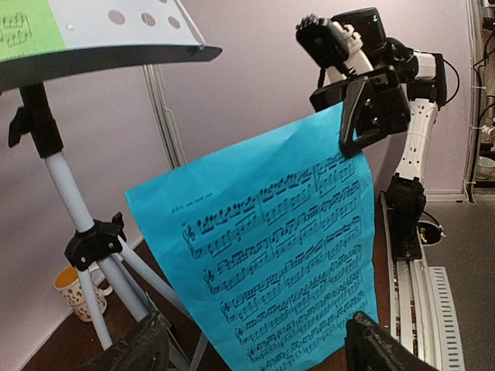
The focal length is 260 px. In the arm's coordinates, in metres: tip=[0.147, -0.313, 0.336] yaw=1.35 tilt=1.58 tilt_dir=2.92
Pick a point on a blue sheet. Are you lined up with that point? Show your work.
Blue sheet: pixel (258, 231)
Spot straight below the gripper: below the picture
Gap right in the picture ≈ -0.002 m
Gap up in the picture ≈ 0.096 m
Picture right, in the arm's axes = (cos(yaw), sin(yaw)) = (cos(1.35), sin(1.35)) = (0.219, 0.976)
Picture up, in the arm's axes = (-sin(yaw), cos(yaw)) = (-0.976, 0.219)
Move = gap right × picture right + gap up × picture up = -0.002 × (0.219, 0.976) + 0.096 × (-0.976, 0.219) = (-0.094, 0.019) m
Target = tip + move = (0.147, -0.313) + (-0.094, 0.019) = (0.053, -0.294) m
Length of the move = √((-0.094)² + 0.019²) = 0.096 m
Lined up (within 0.02 m)? 0.096 ≥ 0.02, so no
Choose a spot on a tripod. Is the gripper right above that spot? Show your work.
Tripod: pixel (97, 241)
Spot straight below the gripper: below the picture
Gap right in the picture ≈ -0.151 m
Gap up in the picture ≈ 0.107 m
Picture right, in the arm's axes = (cos(yaw), sin(yaw)) = (cos(1.35), sin(1.35)) = (0.219, 0.976)
Picture up, in the arm's axes = (-sin(yaw), cos(yaw)) = (-0.976, 0.219)
Move = gap right × picture right + gap up × picture up = -0.151 × (0.219, 0.976) + 0.107 × (-0.976, 0.219) = (-0.138, -0.124) m
Target = tip + move = (0.147, -0.313) + (-0.138, -0.124) = (0.009, -0.437) m
Length of the move = √((-0.138)² + (-0.124)²) = 0.186 m
Lined up (within 0.02 m)? 0.186 ≥ 0.02, so no
